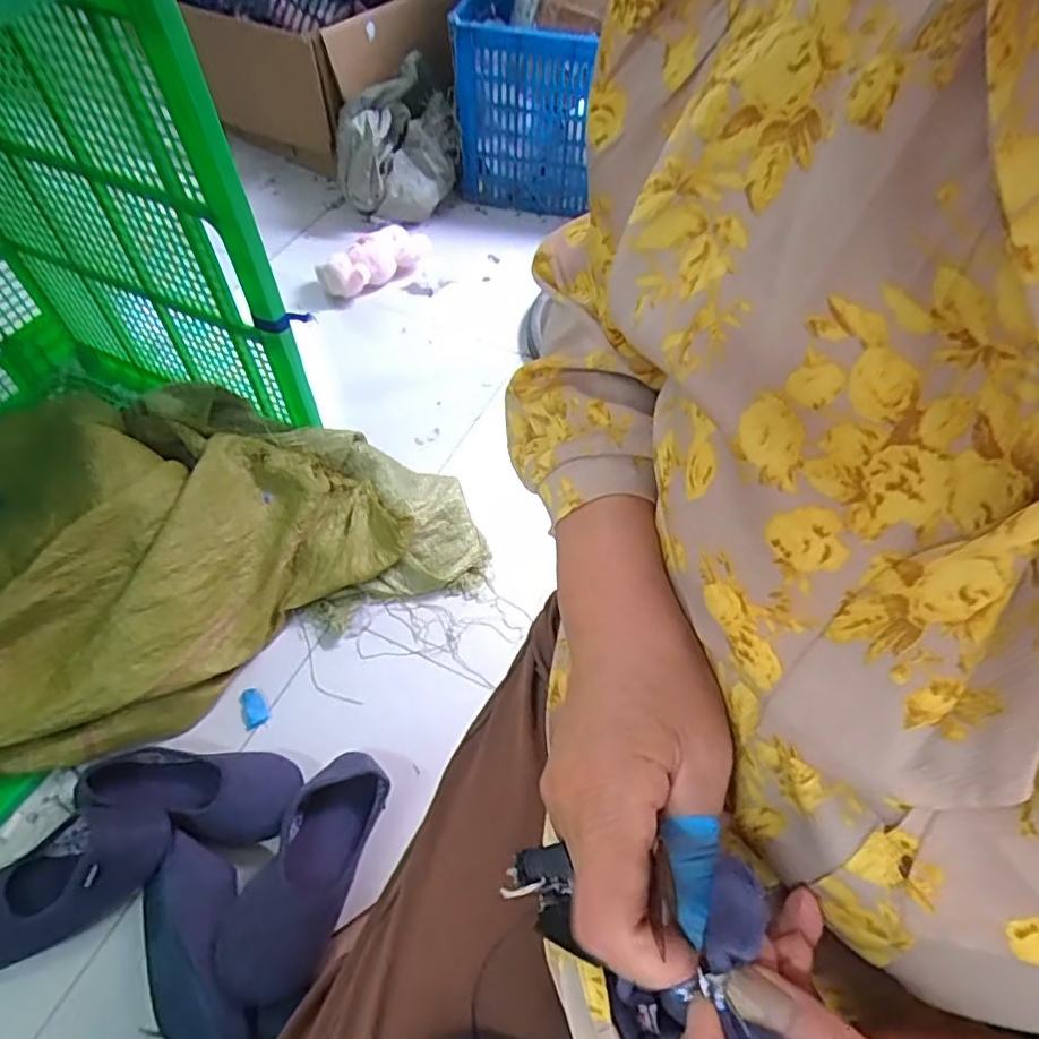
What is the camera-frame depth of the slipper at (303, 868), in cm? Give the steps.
Edges: (350, 751), (244, 1006)
Real size across the line of sight ~ 28.5 cm
Apparent size = sqrt((350 - 244)**2 + (1006 - 751)**2) = 276 px
Focal length ~ 660 px
Depth = focal length * real size / apparent size = 660 * 28.5 / 276 = 68.2 cm
